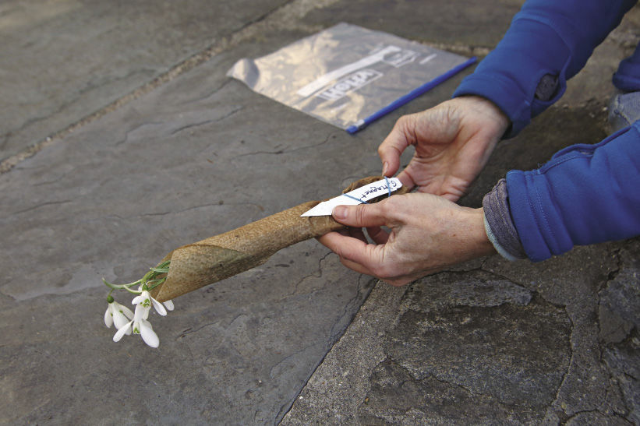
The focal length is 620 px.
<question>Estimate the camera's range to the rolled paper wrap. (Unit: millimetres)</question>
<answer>498 mm.</answer>
